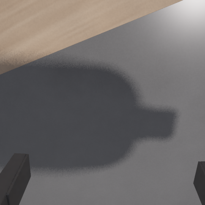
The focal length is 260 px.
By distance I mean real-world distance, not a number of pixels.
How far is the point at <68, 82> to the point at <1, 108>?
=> Roughly 1.5 inches.
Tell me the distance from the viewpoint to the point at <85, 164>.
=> Estimated at 6.0 inches.
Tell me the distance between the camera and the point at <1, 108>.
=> The depth is 5.4 inches.
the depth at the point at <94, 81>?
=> 5.0 inches from the camera.
